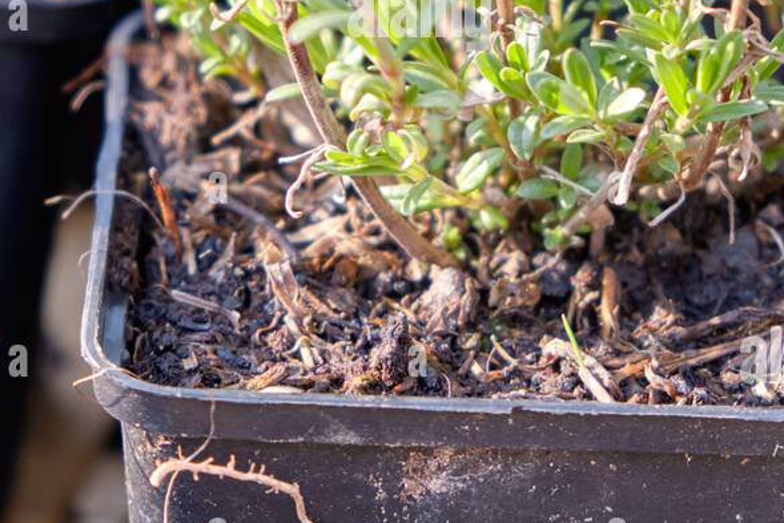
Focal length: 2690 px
Please give distance of the black plastic plant pot @ (463, 478) from the thin woody stem @ (338, 139). (Unit: millimetres) Number only. 42
